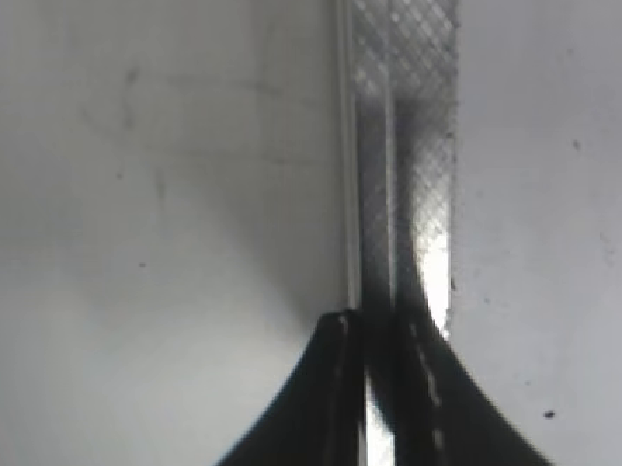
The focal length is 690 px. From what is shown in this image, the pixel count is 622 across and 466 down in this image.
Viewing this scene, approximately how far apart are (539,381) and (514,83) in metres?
0.06

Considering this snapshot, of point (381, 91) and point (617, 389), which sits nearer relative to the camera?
point (381, 91)

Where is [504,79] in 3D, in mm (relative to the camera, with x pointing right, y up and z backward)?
(29, 23, -102)

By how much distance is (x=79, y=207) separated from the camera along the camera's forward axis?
109 millimetres

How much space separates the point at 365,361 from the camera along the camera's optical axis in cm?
10.5

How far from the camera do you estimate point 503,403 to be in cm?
12.6

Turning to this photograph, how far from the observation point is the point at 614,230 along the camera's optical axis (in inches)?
4.51

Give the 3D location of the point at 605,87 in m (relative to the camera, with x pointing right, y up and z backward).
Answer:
(0.047, 0.023, -0.106)

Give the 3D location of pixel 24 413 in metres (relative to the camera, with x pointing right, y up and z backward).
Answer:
(-0.048, -0.030, -0.123)

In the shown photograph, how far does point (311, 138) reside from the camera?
10.5 centimetres

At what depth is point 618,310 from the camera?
0.12 meters

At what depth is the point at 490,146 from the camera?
106 mm

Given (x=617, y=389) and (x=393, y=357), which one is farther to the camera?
(x=617, y=389)

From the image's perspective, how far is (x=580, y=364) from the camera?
0.410 feet

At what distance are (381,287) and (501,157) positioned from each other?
28 mm

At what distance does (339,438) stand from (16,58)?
2.68 inches

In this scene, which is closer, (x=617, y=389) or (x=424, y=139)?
(x=424, y=139)

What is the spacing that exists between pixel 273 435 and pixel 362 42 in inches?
2.12

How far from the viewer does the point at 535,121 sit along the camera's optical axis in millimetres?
105

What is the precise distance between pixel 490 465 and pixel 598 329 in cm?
5.8
